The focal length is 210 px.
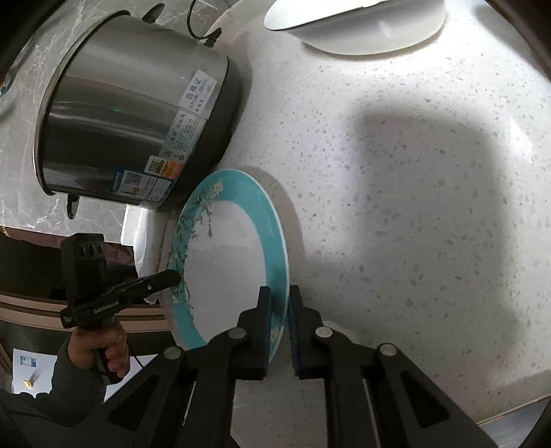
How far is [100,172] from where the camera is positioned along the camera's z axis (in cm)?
14.4

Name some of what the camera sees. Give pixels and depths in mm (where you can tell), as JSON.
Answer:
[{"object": "large steel cooker pot", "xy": [130, 128], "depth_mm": 136}, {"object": "white bowl", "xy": [358, 24]}, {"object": "speckled white counter", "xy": [396, 179], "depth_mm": 96}, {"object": "plate", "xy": [226, 262], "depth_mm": 179}]

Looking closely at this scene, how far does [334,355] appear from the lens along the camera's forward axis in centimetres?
6.5

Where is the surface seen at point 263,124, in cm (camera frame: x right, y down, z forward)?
(-1.2, -10.5, 17.4)

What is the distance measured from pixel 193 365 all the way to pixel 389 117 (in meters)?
0.158

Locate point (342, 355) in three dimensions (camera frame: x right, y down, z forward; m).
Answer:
(0.024, 0.042, 0.065)

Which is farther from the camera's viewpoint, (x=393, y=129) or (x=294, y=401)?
(x=294, y=401)

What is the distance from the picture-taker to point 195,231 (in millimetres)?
223

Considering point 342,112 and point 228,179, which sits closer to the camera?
point 342,112

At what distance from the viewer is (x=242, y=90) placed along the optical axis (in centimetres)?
21.0

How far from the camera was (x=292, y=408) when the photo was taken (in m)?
0.120

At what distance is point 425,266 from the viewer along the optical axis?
8.3cm

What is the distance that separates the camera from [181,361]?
0.201ft

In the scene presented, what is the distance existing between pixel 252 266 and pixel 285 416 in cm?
12.7

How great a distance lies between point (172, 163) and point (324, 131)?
0.474ft

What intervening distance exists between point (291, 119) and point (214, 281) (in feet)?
0.519

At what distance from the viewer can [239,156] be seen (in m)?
0.193

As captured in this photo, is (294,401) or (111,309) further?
(111,309)
